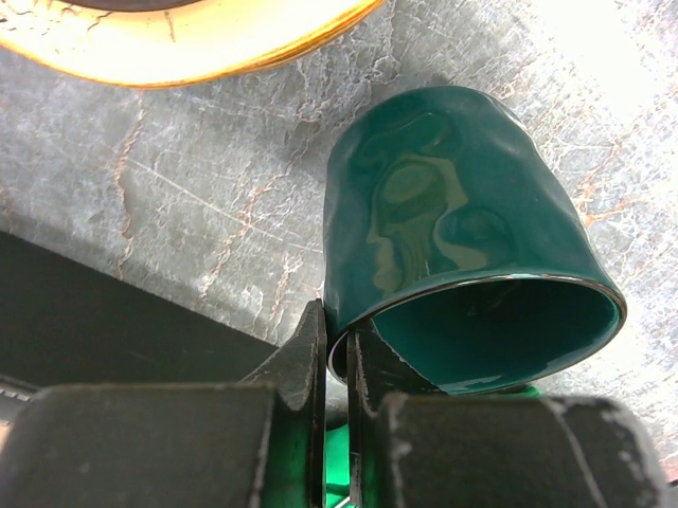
closer one? pixel (374, 269) / pixel (479, 374)
Answer: pixel (374, 269)
closer one? pixel (537, 28) / pixel (77, 477)
Answer: pixel (77, 477)
closer one? pixel (512, 150) / pixel (399, 43)
Answer: pixel (512, 150)
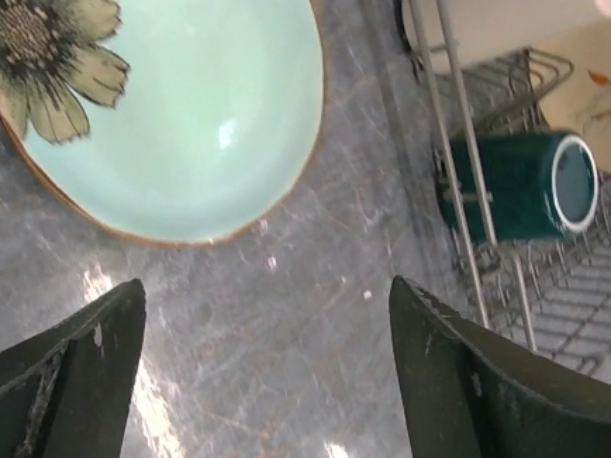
closer one? pixel (26, 119) / pixel (411, 44)
Answer: pixel (26, 119)
closer one? pixel (23, 224) / pixel (93, 399)
Answer: pixel (93, 399)
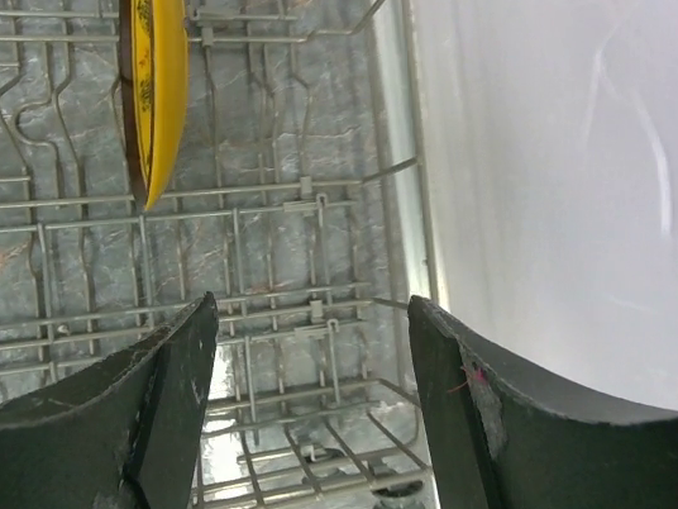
closer one? pixel (19, 358) / pixel (482, 480)
Answer: pixel (482, 480)
closer one? pixel (665, 144) / pixel (423, 456)
Answer: pixel (665, 144)
